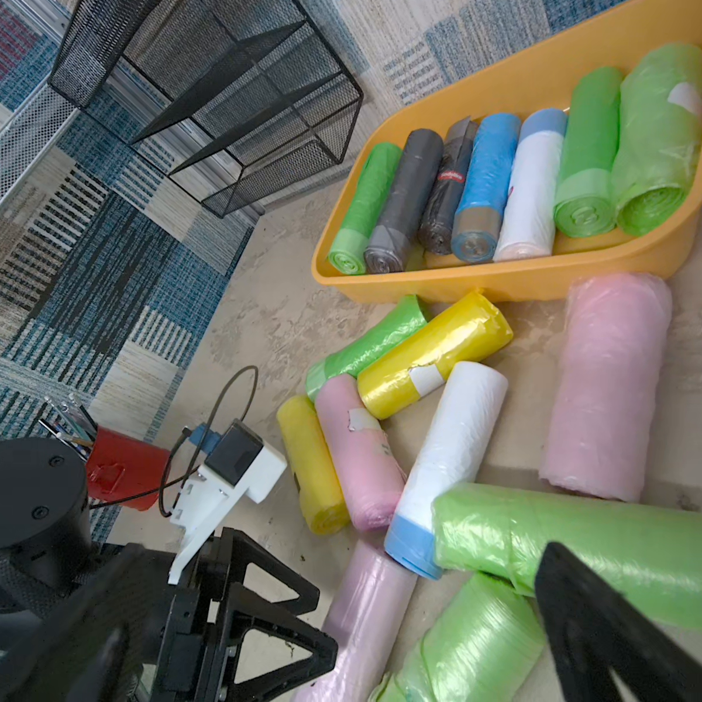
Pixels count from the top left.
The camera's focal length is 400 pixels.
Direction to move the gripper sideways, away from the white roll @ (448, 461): left.
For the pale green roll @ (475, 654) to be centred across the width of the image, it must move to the left.
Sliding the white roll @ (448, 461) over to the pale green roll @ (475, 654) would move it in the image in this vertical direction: down.
